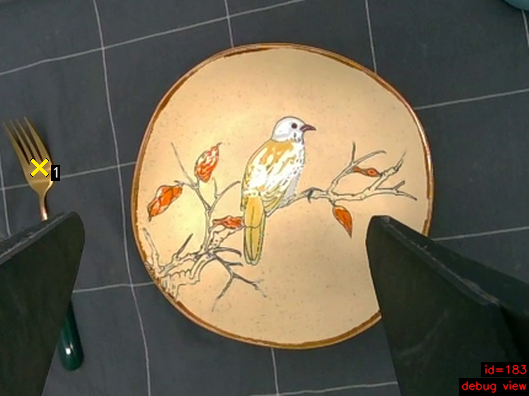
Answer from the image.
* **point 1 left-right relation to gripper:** Left.
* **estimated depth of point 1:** 36.4 centimetres.
